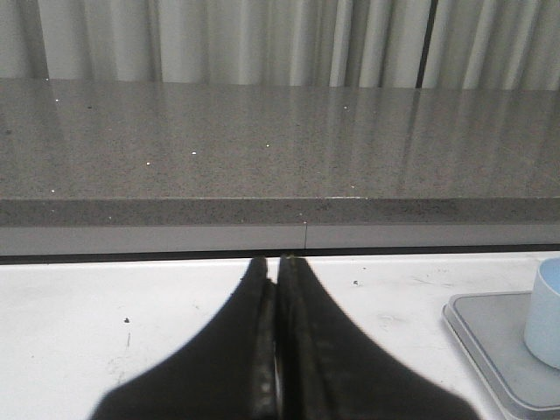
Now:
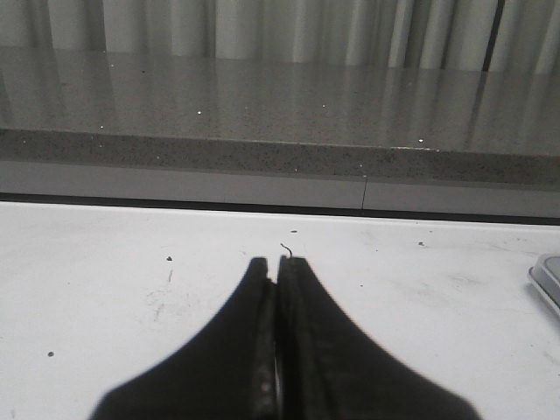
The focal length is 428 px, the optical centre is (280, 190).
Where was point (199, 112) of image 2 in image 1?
[148, 163]
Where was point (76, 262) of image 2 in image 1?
[37, 332]
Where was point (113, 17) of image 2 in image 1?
[54, 46]
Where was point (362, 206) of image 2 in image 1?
[305, 245]
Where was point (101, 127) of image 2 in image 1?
[53, 191]
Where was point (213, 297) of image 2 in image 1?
hidden
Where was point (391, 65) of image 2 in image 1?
[332, 84]
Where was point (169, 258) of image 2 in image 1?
[126, 320]
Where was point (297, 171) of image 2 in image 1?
[243, 221]
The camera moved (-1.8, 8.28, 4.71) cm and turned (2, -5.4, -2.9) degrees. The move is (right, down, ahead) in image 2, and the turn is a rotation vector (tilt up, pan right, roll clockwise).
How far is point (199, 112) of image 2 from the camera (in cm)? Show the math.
In image 1: (148, 163)
Lens distortion: small
Corrected for the turn = (148, 163) rotated by (-2, 5.4, 2.9) degrees = (192, 173)
Shift in y = 173 - 112 = 61 px
Pixels from centre = 173 - 190 = -17 px
Depth = (focal length * move down - pixels from centre * move ahead) / shift = (428 * 8.28 - (-17) * 4.71) / 61 = (3543.84 - (-80.07)) / 61 = 3623.91 / 61 = 59.4 cm
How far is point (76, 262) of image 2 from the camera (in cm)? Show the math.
In image 1: (37, 332)
Lens distortion: small
Corrected for the turn = (37, 332) rotated by (-2, 5.4, 2.9) degrees = (79, 330)
Shift in y = 330 - 262 = 68 px
Pixels from centre = 330 - 190 = 140 px
Depth = (focal length * move down - pixels from centre * move ahead) / shift = (428 * 8.28 - 140 * 4.71) / 68 = (3543.84 - 659.4) / 68 = 2884.44 / 68 = 42.4 cm
